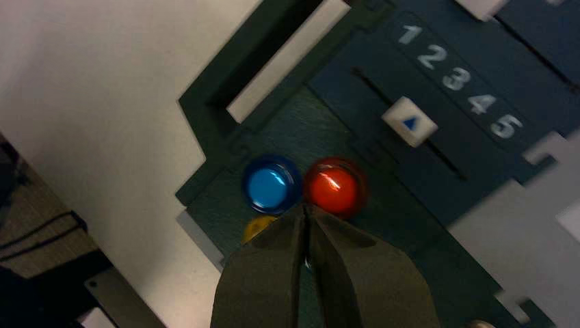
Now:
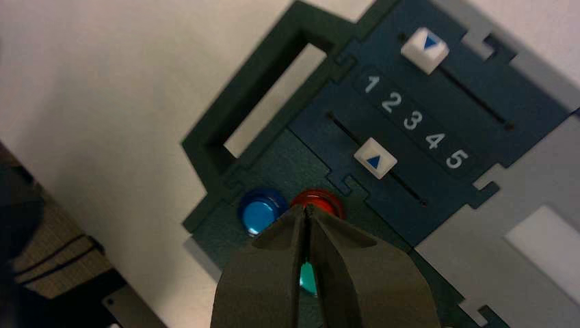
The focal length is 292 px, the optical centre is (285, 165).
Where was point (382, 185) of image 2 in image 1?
[415, 155]
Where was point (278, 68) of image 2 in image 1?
[296, 16]
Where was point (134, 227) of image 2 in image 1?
[121, 203]
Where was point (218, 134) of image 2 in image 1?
[221, 94]
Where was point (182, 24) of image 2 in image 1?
out of view
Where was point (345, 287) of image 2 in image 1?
on the gripper
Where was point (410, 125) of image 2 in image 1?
[450, 84]
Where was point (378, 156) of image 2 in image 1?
[412, 119]
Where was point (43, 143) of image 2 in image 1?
[22, 107]
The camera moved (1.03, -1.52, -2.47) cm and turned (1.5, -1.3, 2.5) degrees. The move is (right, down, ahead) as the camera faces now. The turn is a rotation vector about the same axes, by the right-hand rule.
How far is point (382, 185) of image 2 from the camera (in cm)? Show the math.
Same point in image 1: (415, 155)
Lens distortion: small
Without the rotation = (415, 155) rotated by (-1.5, 1.3, -2.5) degrees = (423, 157)
Shift in x = 423 − 382 = 41 px
Pixels from centre = 423 − 285 = 138 px
Depth = (focal length × move right − pixels from centre × move ahead) ÷ shift = (292 × 1.03 − 138 × (-2.47)) ÷ 41 = (300.76 − (-340.86)) ÷ 41 = 641.62 ÷ 41 = 15.6 cm
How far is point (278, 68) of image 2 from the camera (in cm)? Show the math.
Same point in image 1: (296, 16)
Lens distortion: small
Without the rotation = (296, 16) rotated by (-1.5, 1.3, -2.5) degrees = (296, 25)
Shift in y = 25 − 68 = -43 px
Pixels from centre = 25 − 165 = -140 px
Depth = (focal length × move down − pixels from centre × move ahead) ÷ shift = (292 × (-1.52) − (-140) × (-2.47)) ÷ (-43) = (-443.84 − 345.8) ÷ (-43) = -789.64 ÷ (-43) = 18.4 cm
